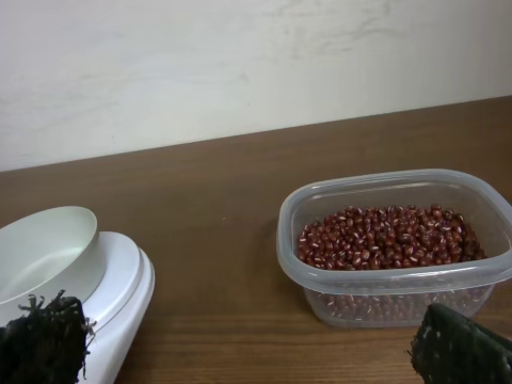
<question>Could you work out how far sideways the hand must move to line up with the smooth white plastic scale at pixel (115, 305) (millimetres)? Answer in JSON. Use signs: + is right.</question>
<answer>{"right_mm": -114}</answer>
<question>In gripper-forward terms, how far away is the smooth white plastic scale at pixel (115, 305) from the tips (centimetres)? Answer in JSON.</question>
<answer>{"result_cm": 14.1}</answer>
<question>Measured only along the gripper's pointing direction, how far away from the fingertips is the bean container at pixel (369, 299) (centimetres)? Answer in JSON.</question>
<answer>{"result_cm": 10.5}</answer>
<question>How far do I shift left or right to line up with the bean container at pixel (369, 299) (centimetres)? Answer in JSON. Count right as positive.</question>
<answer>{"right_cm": 7.3}</answer>
